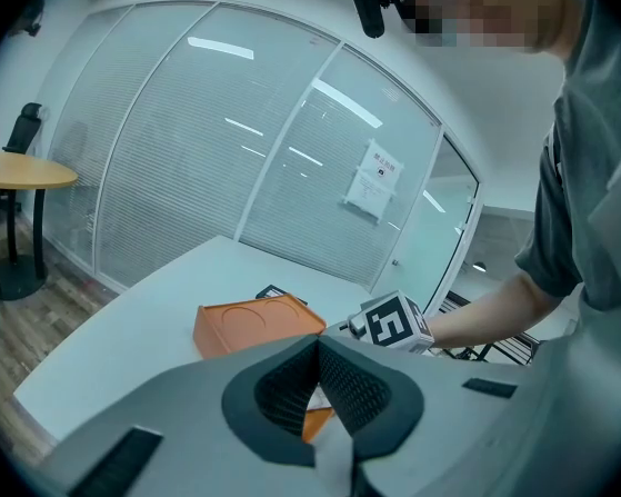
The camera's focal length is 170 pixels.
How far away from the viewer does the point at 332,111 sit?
~89.2 cm
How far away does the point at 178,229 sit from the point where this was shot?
~88.5 cm
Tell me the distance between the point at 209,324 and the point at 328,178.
~99.4 cm
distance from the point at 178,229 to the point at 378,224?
~134.1 cm
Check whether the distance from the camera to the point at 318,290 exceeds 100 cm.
no
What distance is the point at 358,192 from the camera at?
~106.6 cm
